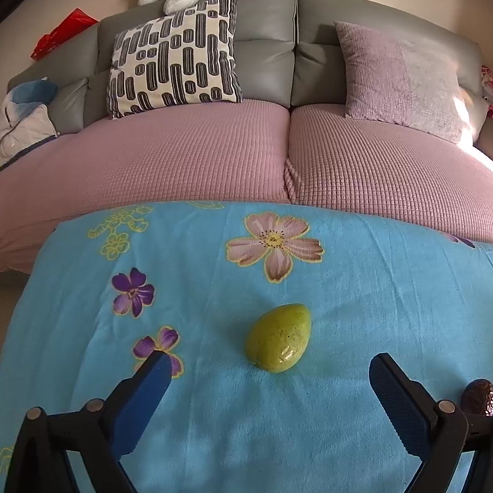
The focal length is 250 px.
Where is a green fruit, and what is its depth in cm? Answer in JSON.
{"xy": [276, 342], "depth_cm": 15.1}
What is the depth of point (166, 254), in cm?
21.4
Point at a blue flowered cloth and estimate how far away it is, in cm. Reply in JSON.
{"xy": [238, 442], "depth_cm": 13.6}
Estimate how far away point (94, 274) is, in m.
0.197
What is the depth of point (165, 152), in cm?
34.4
